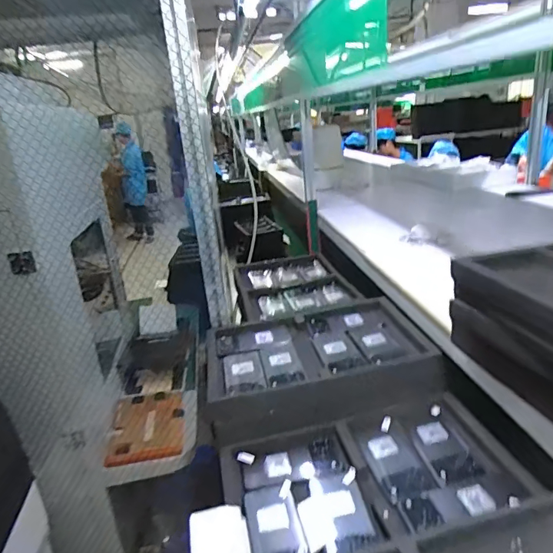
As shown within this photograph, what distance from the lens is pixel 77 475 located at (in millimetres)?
1286

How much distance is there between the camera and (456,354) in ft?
2.69

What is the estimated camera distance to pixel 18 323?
117.7cm

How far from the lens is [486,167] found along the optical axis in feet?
6.89

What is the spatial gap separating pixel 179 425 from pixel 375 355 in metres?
0.97

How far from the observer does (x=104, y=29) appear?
0.86 m

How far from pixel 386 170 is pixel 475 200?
0.82 metres

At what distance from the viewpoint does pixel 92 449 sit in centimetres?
126.9

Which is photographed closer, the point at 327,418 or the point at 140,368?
the point at 327,418

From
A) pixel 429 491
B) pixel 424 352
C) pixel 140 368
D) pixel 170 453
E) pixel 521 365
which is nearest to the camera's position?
pixel 521 365

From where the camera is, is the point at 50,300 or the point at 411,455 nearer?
the point at 411,455

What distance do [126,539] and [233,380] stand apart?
1313mm

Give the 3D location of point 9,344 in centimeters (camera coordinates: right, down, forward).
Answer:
(-68.8, 17.5, 118.6)

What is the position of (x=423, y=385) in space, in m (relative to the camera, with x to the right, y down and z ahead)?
(0.260, 0.193, 0.812)

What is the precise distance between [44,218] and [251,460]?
0.71 metres

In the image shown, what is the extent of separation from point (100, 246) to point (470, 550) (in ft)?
6.85

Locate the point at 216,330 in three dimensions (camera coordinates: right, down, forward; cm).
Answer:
(-13.8, 12.4, 105.4)

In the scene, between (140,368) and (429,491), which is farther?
(140,368)

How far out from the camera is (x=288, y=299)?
1.23 m

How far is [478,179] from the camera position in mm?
2063

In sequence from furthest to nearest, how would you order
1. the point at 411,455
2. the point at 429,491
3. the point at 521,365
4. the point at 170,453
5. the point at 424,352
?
the point at 170,453
the point at 424,352
the point at 411,455
the point at 429,491
the point at 521,365

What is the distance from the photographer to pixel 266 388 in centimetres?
81.4

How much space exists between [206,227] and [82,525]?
1.01 m
